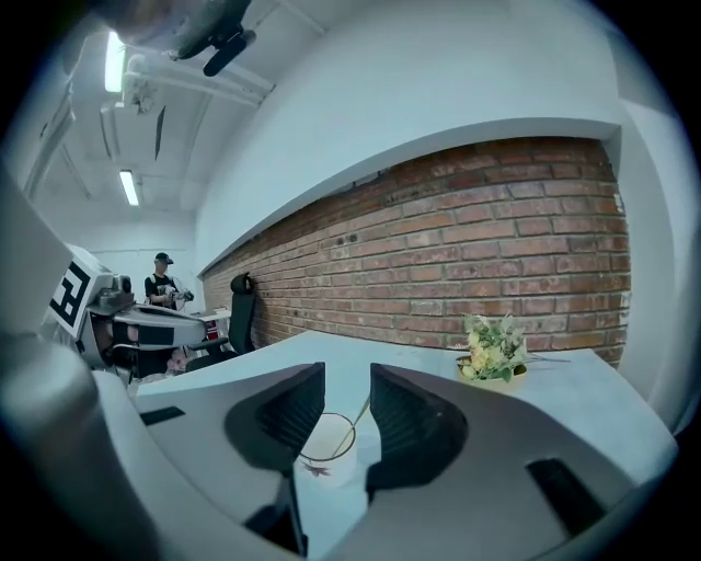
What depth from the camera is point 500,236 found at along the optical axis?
1.267ft

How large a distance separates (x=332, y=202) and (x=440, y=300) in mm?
635

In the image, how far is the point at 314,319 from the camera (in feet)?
2.856

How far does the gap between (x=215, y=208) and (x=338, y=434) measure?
2555mm

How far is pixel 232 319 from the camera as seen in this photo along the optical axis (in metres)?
1.287

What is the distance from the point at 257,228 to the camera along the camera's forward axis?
1.018 meters

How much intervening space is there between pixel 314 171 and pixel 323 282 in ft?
1.667

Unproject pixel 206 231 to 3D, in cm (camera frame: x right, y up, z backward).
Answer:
(-221.1, 78.5, -204.0)

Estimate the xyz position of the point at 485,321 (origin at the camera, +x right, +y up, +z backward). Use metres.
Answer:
(0.306, -0.088, -0.304)

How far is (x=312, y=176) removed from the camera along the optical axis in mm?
622

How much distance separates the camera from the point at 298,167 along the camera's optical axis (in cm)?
67.6

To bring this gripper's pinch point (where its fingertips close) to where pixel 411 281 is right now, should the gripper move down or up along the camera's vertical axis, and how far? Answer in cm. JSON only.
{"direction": "up", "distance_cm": 5.7}

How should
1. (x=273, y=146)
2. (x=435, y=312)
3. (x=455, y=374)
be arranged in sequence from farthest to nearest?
1. (x=273, y=146)
2. (x=435, y=312)
3. (x=455, y=374)

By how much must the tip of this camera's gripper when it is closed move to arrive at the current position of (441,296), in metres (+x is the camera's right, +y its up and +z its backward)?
(0.315, 0.006, -0.399)

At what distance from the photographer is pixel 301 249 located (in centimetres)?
89.7

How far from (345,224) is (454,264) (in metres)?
0.469

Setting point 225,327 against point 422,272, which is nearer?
point 422,272

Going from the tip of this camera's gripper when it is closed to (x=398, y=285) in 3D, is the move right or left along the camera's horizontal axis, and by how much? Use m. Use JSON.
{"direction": "right", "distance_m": 0.187}

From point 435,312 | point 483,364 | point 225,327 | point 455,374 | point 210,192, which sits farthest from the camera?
point 210,192

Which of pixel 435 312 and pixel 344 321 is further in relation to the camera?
pixel 344 321

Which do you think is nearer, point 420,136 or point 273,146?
point 420,136

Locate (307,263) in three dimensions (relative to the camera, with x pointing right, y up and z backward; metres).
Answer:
(-0.227, 0.101, -0.876)

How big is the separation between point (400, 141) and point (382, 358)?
2.268 feet

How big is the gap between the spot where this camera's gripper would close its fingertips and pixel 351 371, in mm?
411

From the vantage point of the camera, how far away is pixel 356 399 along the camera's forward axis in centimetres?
33.6

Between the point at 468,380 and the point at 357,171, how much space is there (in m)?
0.718

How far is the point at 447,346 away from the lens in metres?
0.497
